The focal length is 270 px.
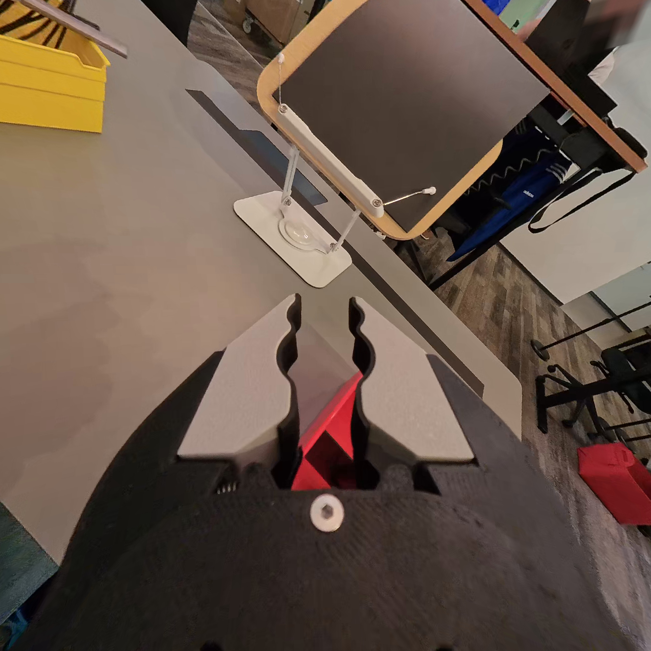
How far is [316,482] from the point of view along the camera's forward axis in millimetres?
319

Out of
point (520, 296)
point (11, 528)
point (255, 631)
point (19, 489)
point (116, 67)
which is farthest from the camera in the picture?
point (520, 296)

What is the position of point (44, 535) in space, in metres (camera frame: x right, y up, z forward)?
(-0.209, -0.157, 0.204)

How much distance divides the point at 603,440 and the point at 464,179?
3.31 metres

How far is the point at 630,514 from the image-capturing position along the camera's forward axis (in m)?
1.83

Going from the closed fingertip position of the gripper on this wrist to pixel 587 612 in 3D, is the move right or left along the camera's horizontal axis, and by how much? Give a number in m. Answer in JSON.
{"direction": "right", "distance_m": 0.040}

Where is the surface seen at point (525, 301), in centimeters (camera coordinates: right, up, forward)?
(248.9, 30.2, 340.7)

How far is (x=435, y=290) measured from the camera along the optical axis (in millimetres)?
2325

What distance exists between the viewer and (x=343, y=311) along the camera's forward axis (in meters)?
0.51

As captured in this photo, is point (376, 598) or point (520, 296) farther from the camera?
point (520, 296)

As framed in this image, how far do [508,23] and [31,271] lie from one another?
4.26 metres

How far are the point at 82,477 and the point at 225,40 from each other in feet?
13.04

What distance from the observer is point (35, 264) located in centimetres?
29.2

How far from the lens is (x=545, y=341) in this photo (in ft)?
10.06

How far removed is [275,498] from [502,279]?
407.4 centimetres

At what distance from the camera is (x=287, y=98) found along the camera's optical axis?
15.81 inches

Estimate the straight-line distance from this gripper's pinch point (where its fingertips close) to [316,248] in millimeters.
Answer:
424

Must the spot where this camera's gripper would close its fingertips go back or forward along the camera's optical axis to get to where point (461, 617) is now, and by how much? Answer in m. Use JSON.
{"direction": "back", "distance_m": 0.114}

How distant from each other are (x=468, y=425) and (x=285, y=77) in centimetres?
52.7

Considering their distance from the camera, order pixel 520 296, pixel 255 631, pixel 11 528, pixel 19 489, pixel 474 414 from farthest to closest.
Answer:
pixel 520 296
pixel 11 528
pixel 19 489
pixel 474 414
pixel 255 631

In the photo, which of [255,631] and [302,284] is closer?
[255,631]

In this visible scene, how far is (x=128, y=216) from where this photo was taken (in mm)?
379

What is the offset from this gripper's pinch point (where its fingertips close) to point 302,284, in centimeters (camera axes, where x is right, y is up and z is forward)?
(-4.1, 5.9, 33.7)

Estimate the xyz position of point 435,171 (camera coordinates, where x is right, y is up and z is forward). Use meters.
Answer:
(0.164, 0.230, 0.407)

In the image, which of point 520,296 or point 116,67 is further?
point 520,296

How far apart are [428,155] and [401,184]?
0.194 feet

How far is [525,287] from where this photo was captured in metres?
3.74
